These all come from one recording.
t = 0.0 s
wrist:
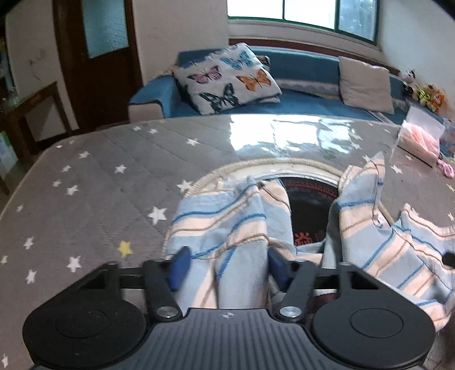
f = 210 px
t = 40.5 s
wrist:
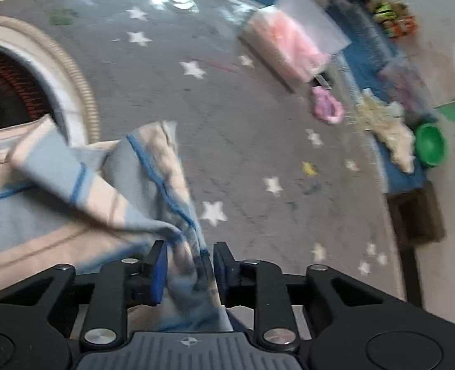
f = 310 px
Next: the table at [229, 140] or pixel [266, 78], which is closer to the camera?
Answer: the table at [229, 140]
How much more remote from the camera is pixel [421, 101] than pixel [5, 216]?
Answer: ~1269 millimetres
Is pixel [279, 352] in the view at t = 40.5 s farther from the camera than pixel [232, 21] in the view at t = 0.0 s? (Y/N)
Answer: N
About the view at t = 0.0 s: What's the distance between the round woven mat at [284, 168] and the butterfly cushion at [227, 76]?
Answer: ~1161 millimetres
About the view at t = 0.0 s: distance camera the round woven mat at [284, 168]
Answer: ~310 millimetres
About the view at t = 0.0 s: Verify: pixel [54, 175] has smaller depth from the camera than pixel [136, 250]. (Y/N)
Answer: N
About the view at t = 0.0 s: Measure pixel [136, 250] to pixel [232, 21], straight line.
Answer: ~2328 millimetres
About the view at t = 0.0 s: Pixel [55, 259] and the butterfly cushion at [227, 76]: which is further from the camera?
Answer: the butterfly cushion at [227, 76]
